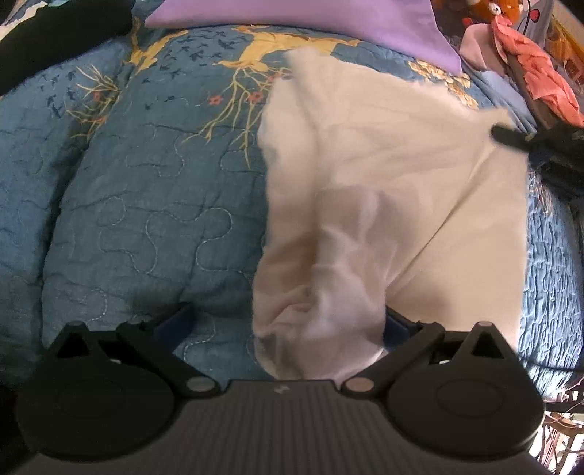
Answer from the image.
(1) Okay, the folded purple cloth at pixel column 292, row 15 versus the white garment at pixel column 383, row 164: which one's closer to the camera?
Solution: the white garment
(2) which one is more distant the spot at pixel column 105, row 148 or the spot at pixel column 76, row 263
Solution: the spot at pixel column 105, row 148
(3) Guess how far the blue quilted bedspread at pixel column 146, row 182 is from the lens. No need to be exact.
Solution: 159 millimeters
(4) What is the depth value of the spot at pixel column 358, row 315? No need to be exact.
Solution: 106 millimeters
(5) How far does the camera sit from the spot at pixel column 328, row 11? No need to be exact.
Solution: 215 millimeters
